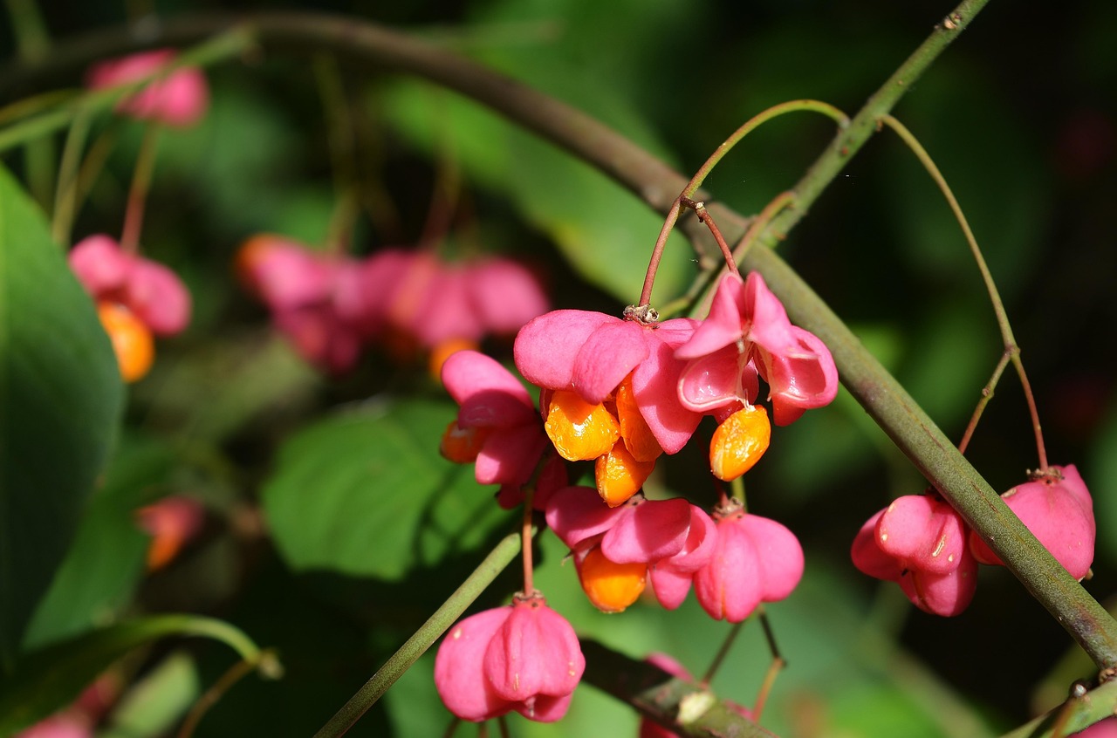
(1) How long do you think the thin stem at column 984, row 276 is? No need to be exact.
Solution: Taking its longest dimension, the thin stem at column 984, row 276 measures about 0.03 m.
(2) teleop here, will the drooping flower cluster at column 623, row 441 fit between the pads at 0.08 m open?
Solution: yes
